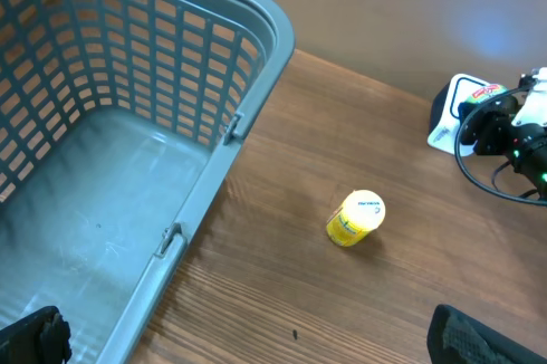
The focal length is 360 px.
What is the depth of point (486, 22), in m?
0.608
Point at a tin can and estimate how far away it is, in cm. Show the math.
Pixel: (357, 217)
Endpoints: (341, 204), (369, 232)
Size in pixels = √((369 − 341)² + (232 − 204)²) = 40 px
Actual size ≈ 5.2 cm
Distance from the camera = focal length × actual size / size in pixels = 360 × 5.2 / 40 = 46.8 cm
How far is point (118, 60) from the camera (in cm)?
48.0
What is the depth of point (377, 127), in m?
0.686
